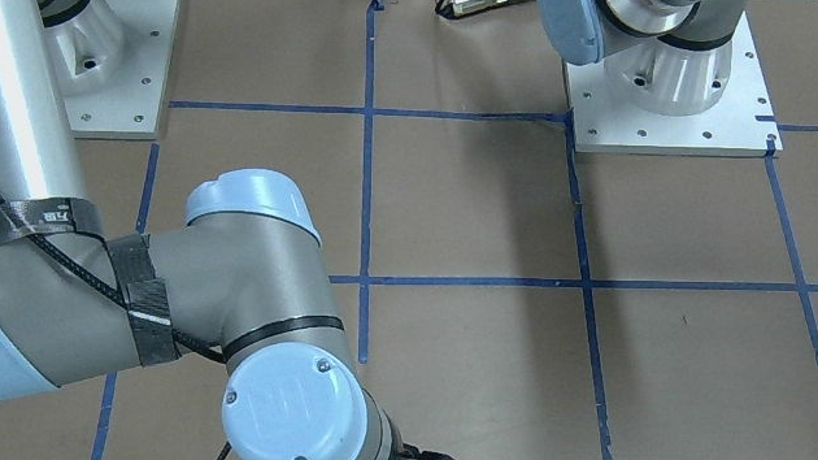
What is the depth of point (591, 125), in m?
1.082
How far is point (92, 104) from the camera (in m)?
1.059
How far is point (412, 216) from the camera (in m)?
1.018
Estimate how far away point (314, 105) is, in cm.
109.3
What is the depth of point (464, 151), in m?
1.064
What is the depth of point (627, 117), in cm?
108.9
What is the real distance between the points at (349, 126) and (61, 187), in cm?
59.5
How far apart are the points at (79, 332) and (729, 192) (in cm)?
78.8
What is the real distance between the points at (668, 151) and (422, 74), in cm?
31.7
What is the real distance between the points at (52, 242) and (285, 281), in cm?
13.1
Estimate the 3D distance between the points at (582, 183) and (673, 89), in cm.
16.4
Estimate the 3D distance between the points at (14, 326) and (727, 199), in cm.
80.8
